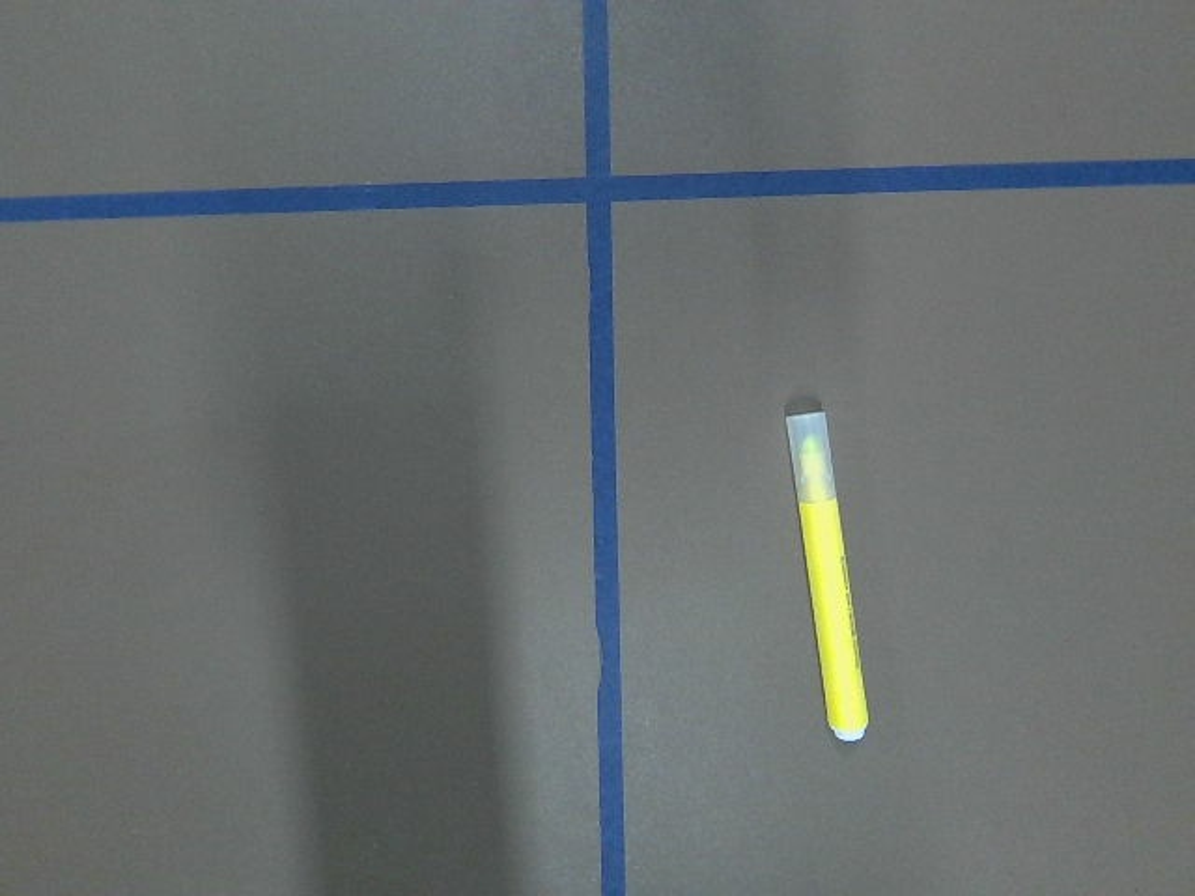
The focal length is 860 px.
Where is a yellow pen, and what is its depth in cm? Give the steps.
Pixel: (807, 428)
Opposite edges: (805, 412), (851, 739)
Size in the image = √((851 - 805)² + (739 - 412)²) = 330 px
Actual size ≈ 13.4 cm
Depth = focal length × actual size / size in the image = 860 × 13.4 / 330 = 34.9 cm
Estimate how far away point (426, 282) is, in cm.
35.5
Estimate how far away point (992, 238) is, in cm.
34.9
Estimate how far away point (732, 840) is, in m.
0.36
